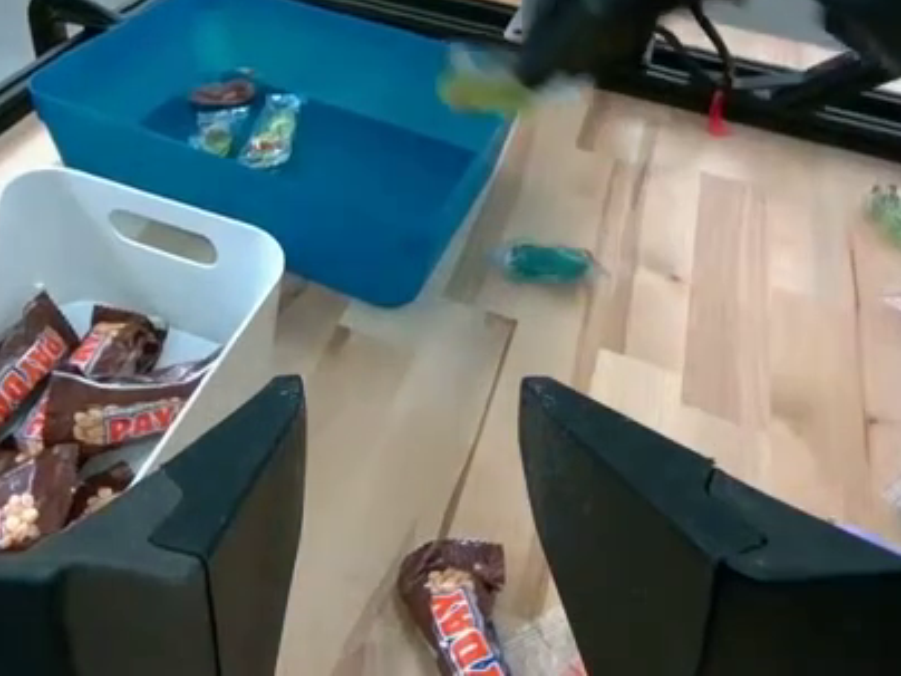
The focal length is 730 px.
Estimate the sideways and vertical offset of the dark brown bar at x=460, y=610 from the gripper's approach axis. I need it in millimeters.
The in-plane displacement from the gripper axis to the dark brown bar at x=460, y=610 amounts to 29 millimeters to the right and 141 millimeters down.
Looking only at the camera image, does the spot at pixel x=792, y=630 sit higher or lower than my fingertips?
In the camera image, the spot at pixel x=792, y=630 appears lower than the fingertips.
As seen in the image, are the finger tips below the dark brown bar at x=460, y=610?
No.
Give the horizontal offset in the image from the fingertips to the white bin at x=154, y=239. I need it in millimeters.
Roughly 108 millimeters to the left for the white bin at x=154, y=239.
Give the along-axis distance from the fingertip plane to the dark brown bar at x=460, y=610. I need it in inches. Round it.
About 4 inches.
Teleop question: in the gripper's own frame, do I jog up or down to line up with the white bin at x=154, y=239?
For pointing at the white bin at x=154, y=239, the required vertical shift in the end effector's frame is down.
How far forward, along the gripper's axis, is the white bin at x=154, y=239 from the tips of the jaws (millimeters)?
Looks like 248 millimeters.
